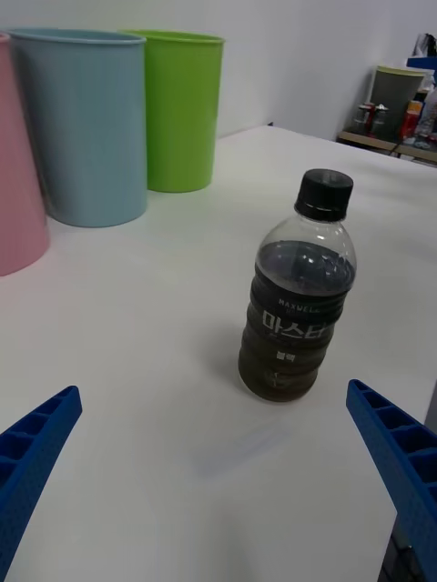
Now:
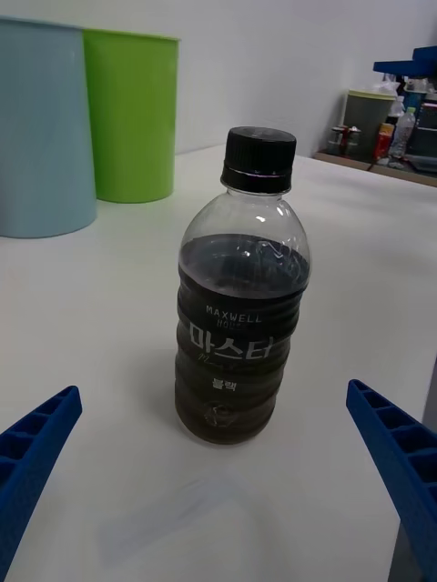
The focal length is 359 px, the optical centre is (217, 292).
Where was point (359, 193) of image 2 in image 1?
[385, 181]
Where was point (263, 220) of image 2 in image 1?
[323, 238]
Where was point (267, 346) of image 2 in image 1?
[320, 328]
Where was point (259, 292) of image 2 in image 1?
[319, 291]
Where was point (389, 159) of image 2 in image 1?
[415, 138]
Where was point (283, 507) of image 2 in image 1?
[326, 447]
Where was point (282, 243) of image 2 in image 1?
[339, 256]
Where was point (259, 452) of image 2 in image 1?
[305, 408]
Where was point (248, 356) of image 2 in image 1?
[307, 336]
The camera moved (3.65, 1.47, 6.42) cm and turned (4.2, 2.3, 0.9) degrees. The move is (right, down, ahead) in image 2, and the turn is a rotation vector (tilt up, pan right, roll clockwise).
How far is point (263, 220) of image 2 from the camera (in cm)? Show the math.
Match in image 1: (323, 238)
Lens distortion: small
With the camera's turn undone = (323, 238) rotated by (-4.2, -2.3, -0.9) degrees = (306, 264)
Disparity in y = 264 − 220 = 44 px
Pixels from centre = 264 − 292 = -28 px
Depth = (focal length × move down − pixels from centre × move ahead) ÷ disparity = (359 × 1.47 − (-28) × 6.42) ÷ 44 = (527.73 − (-179.76)) ÷ 44 = 707.49 ÷ 44 = 16.1 cm
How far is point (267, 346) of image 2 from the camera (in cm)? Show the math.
Match in image 1: (320, 328)
Lens distortion: small
With the camera's turn undone = (320, 328) rotated by (-4.2, -2.3, -0.9) degrees = (306, 353)
Disparity in x = 306 − 267 = 39 px
Pixels from centre = 306 − 217 = 89 px
Depth = (focal length × move right − pixels from centre × move ahead) ÷ disparity = (359 × 3.65 − 89 × 6.42) ÷ 39 = (1310.35 − 571.38) ÷ 39 = 738.97 ÷ 39 = 18.9 cm
